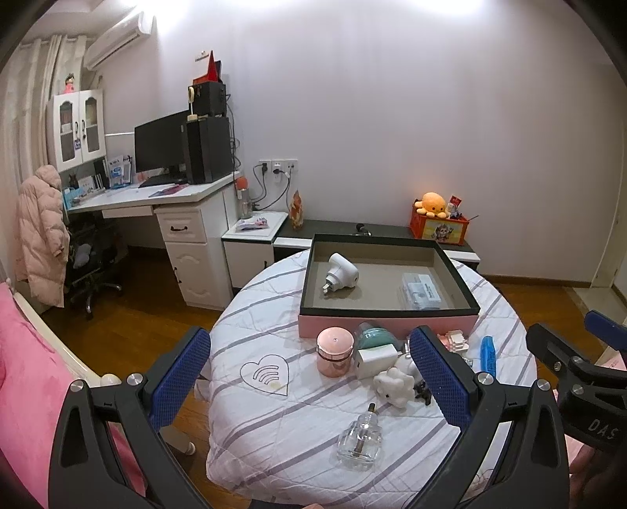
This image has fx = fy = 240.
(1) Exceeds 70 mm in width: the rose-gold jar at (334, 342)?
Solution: nope
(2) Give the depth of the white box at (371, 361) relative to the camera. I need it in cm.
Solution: 26.6 cm
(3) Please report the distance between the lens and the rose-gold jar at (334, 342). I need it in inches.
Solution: 10.9 in
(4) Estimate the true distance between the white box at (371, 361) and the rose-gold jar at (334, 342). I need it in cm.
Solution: 5.3 cm
